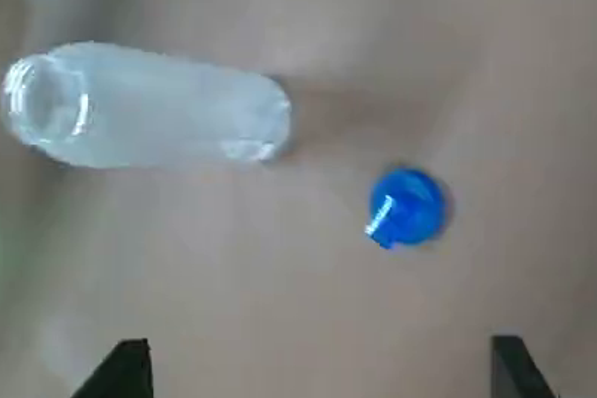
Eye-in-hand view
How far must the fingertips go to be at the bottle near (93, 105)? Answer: 0.278 meters
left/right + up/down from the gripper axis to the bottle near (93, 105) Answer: left: 0.162 meters, up: 0.051 meters
